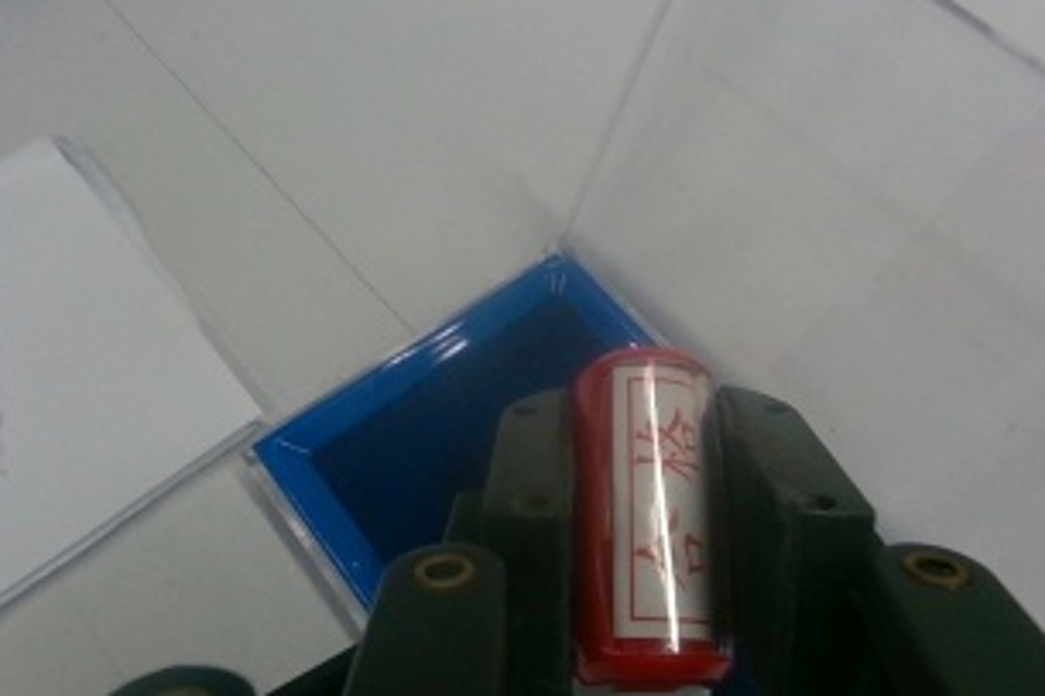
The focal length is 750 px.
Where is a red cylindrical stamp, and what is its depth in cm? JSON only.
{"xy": [652, 642], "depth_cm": 8.6}
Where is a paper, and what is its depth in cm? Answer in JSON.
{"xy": [46, 389], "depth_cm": 16.9}
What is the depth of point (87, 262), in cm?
18.4
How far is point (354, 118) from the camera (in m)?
0.216
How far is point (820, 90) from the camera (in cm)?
23.3
